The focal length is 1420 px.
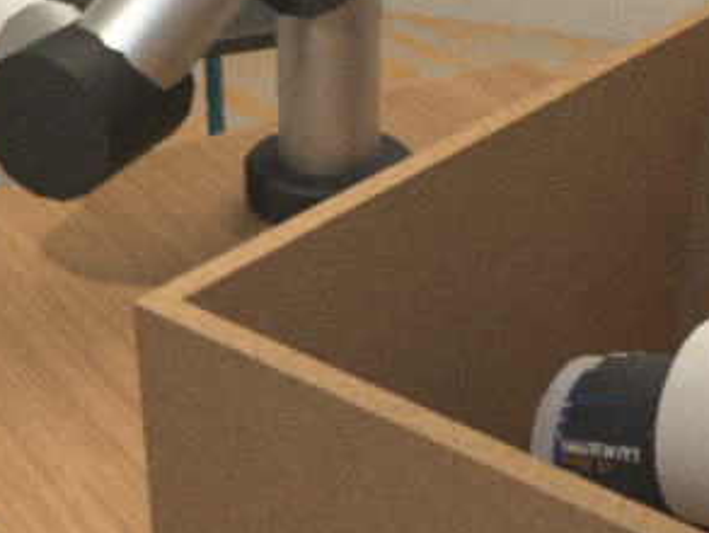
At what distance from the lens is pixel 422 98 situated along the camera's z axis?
3.962ft

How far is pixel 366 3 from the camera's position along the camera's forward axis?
0.937 meters

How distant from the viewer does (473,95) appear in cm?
121.3

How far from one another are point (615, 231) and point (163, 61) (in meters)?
0.306

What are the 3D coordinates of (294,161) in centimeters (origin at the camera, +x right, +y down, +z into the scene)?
(-4.2, -7.3, 98.9)

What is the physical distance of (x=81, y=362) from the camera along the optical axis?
2.740 feet

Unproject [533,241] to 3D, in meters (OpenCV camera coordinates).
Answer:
(0.080, -0.011, 0.636)

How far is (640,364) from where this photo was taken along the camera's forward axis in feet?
1.872

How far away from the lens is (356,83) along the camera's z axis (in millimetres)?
958

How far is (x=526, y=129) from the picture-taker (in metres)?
0.600

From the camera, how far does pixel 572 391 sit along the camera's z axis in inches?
22.83

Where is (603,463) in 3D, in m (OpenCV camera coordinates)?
(0.097, 0.077, 0.553)

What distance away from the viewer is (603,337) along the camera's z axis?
0.729m
